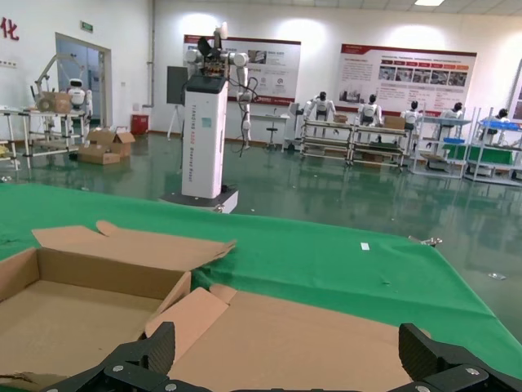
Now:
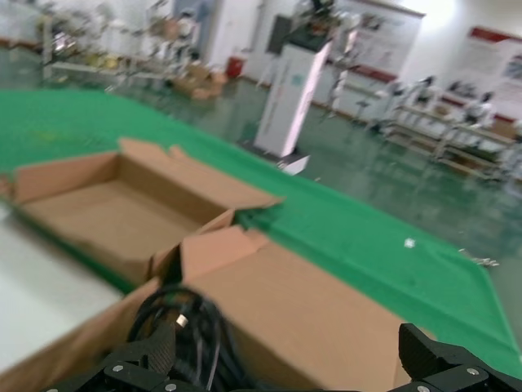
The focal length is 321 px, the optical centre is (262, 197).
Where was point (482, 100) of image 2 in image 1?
[370, 102]
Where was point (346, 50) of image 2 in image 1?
[244, 85]
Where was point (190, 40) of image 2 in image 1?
[86, 108]
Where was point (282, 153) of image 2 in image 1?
[212, 195]
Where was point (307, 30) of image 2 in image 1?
[203, 75]
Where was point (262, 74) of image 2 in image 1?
[170, 124]
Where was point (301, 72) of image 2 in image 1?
[208, 114]
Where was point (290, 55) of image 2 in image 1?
[194, 101]
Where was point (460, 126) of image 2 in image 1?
[360, 128]
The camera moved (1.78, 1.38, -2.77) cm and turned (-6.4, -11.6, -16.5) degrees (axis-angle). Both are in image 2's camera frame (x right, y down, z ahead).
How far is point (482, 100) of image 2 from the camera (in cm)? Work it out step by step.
In image 1: (370, 102)
Lens distortion: small
Without the rotation = (370, 102) rotated by (6.4, 11.6, 16.5) degrees = (487, 100)
Disparity in x = 487 - 482 = 5 px, too small to triangulate
Depth by eye ~ 541.5 cm
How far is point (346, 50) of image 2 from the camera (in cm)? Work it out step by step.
In image 1: (244, 85)
Lens distortion: small
Without the rotation = (244, 85) rotated by (6.4, 11.6, 16.5) degrees = (350, 50)
Disparity in x = 350 - 346 = 4 px, too small to triangulate
Depth by eye ~ 249.4 cm
